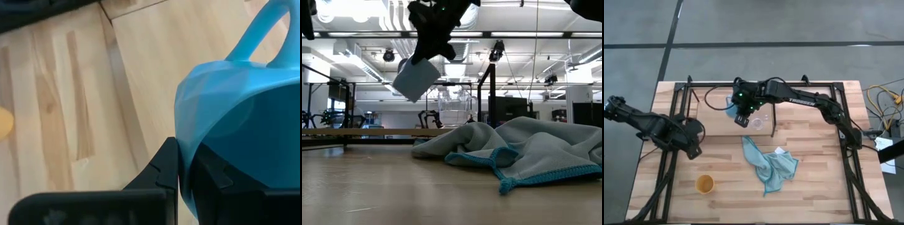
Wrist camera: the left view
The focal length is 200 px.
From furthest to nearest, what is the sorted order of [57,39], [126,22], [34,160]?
1. [57,39]
2. [34,160]
3. [126,22]

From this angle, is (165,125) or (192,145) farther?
(165,125)

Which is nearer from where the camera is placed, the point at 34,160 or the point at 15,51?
the point at 34,160

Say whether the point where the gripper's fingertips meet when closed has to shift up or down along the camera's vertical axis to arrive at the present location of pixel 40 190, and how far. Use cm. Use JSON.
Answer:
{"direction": "down", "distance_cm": 10.3}

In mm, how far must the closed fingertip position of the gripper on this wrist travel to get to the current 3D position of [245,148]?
48

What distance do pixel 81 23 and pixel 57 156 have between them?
0.804ft

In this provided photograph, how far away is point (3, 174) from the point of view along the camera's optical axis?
34.9 cm

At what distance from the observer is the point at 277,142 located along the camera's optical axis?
0.390 feet

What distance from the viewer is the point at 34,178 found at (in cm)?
33.7

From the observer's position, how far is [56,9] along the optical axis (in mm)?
395

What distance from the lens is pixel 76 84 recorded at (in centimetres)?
36.3

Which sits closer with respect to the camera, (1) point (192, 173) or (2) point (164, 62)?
(1) point (192, 173)

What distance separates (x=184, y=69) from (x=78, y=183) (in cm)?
23.4

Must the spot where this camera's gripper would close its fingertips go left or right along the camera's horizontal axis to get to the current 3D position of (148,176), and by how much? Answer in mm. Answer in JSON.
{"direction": "left", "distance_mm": 21}

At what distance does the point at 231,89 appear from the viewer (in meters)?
0.081

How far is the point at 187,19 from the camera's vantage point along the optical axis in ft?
0.979

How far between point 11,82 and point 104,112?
0.629ft

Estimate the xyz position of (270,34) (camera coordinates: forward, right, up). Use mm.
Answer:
(313, 197, 128)

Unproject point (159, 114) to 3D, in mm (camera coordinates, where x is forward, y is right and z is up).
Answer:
(273, 13, -3)

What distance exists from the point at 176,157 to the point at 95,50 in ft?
1.104

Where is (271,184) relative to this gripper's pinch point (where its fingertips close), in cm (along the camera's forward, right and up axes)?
(0.6, 5.2, -2.5)

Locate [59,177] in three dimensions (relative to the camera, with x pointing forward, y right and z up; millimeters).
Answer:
(329, -140, -101)

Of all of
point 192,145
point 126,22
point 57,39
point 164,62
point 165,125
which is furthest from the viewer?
point 57,39

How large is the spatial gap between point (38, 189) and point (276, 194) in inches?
14.59

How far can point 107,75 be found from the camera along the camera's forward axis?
355 mm

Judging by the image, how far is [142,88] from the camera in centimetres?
28.6

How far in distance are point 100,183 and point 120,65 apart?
0.194m
